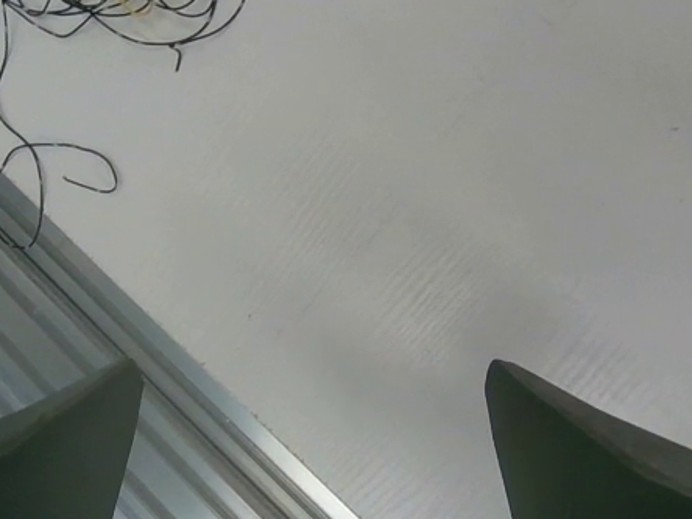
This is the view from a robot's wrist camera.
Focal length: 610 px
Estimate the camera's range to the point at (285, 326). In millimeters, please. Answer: 348 millimeters
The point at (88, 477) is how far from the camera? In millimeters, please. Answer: 110 millimeters
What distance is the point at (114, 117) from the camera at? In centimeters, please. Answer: 38.7 centimeters
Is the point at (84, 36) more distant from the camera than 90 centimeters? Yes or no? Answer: No
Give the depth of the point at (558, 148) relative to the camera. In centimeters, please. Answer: 33.0 centimeters
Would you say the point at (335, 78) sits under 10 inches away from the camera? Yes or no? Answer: No
